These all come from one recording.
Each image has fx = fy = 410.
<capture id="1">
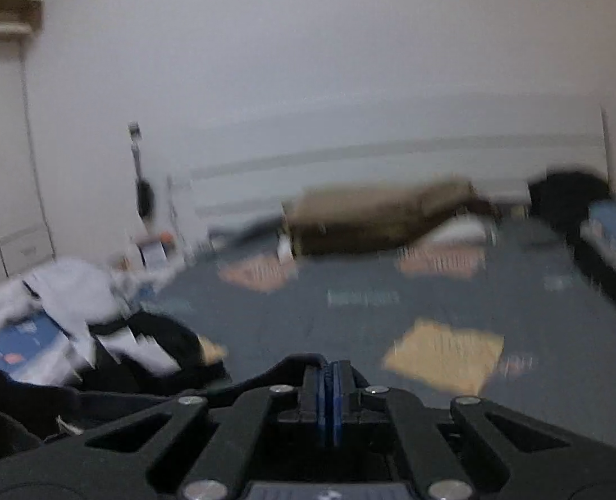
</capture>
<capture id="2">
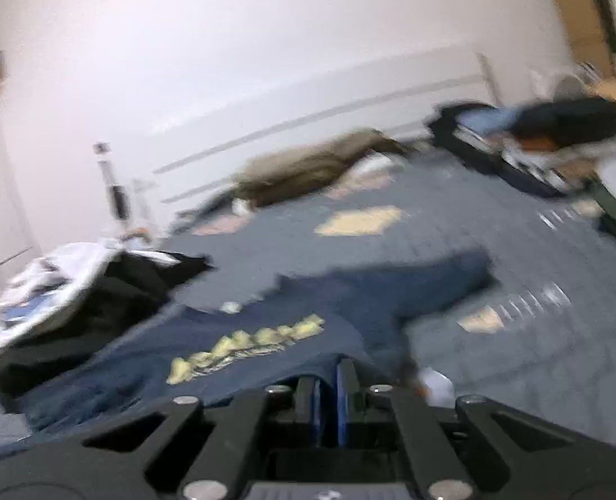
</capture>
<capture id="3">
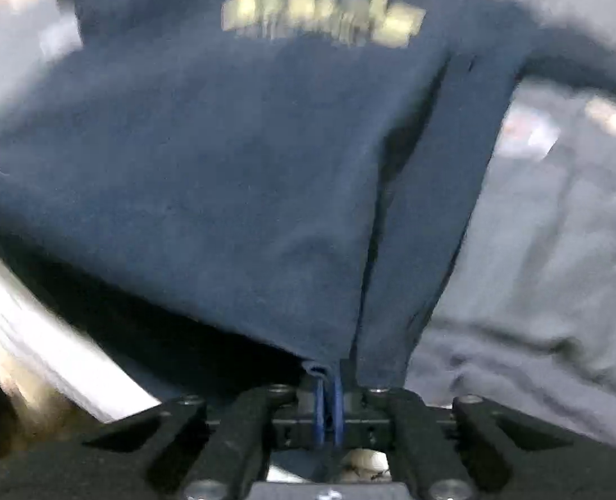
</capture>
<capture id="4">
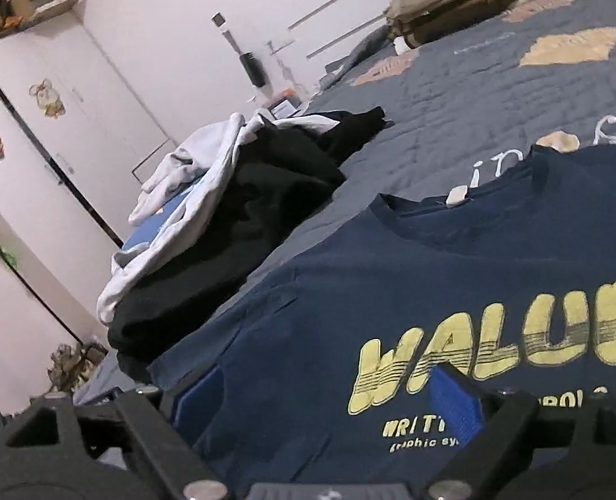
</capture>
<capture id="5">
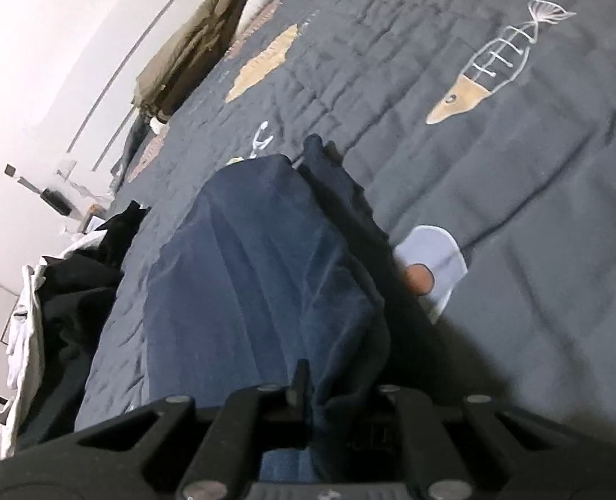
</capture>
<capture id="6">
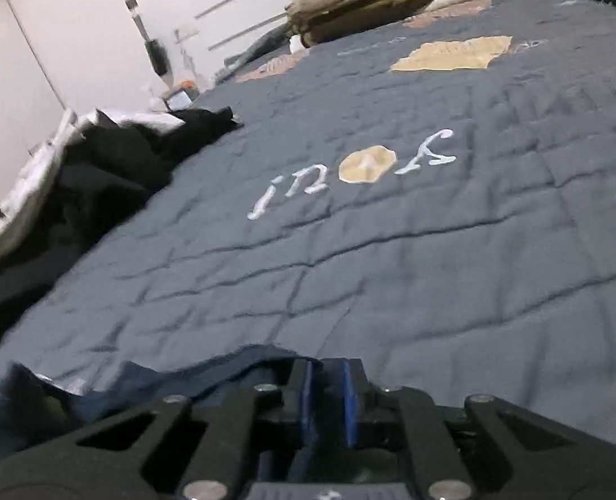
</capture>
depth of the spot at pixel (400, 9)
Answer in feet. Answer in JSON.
{"estimate_ft": 3.5}
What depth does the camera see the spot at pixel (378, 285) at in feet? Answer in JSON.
{"estimate_ft": 0.8}
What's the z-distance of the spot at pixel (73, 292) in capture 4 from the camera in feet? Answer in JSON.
{"estimate_ft": 5.9}
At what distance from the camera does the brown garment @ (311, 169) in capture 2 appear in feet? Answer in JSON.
{"estimate_ft": 5.4}
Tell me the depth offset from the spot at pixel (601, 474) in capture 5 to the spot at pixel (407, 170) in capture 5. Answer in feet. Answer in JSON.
{"estimate_ft": 0.7}
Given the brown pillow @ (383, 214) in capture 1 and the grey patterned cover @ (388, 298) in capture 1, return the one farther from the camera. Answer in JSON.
{"estimate": "brown pillow"}
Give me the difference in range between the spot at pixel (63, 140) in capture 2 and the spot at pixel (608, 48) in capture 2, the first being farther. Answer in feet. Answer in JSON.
{"estimate_ft": 2.5}
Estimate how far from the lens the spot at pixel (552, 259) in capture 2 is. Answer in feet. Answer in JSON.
{"estimate_ft": 1.7}
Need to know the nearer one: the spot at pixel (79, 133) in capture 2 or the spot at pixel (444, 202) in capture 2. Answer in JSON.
{"estimate": "spot at pixel (444, 202) in capture 2"}
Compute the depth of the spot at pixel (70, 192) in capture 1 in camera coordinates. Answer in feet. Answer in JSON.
{"estimate_ft": 6.4}
